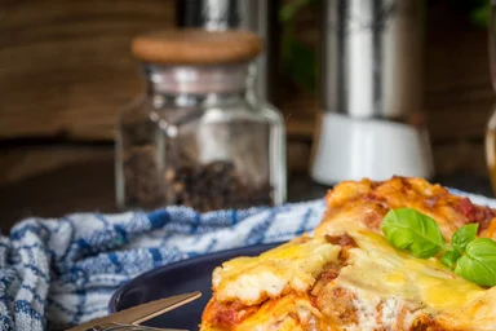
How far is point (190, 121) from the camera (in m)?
1.13
